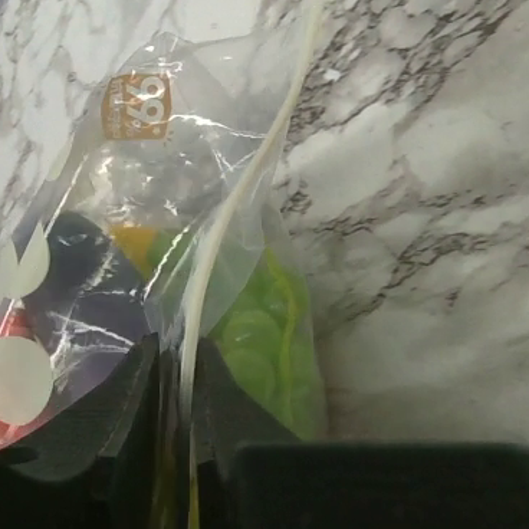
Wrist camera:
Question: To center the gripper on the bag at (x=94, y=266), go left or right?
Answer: Left.

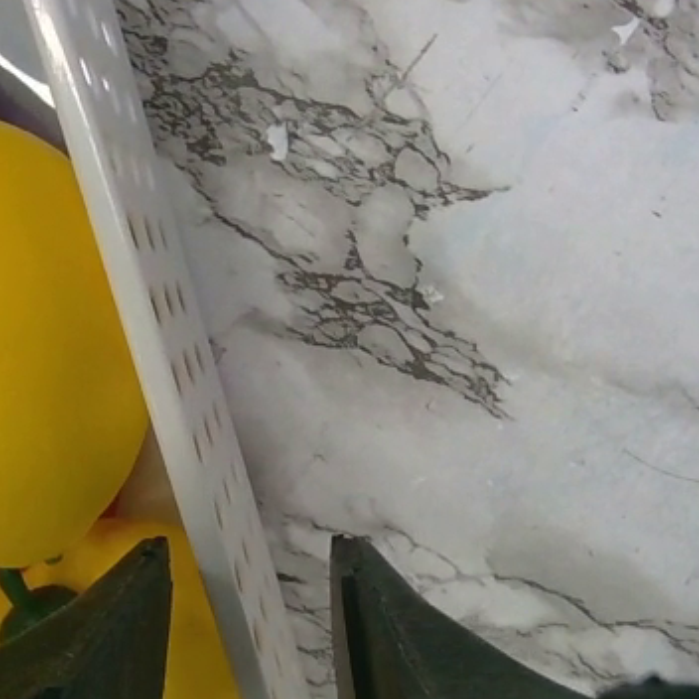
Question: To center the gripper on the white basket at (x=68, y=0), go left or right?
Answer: Left.

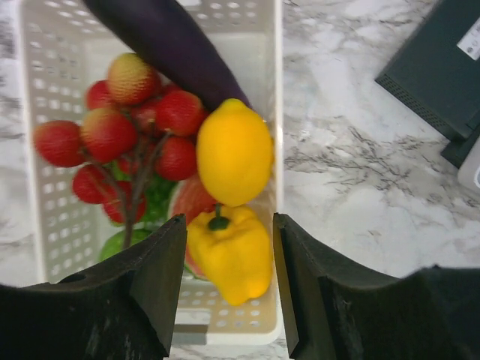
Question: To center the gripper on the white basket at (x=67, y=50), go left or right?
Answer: Left.

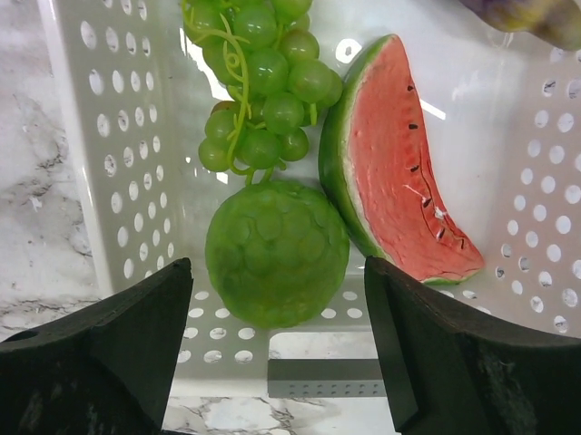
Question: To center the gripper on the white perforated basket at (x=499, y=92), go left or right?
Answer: Right.

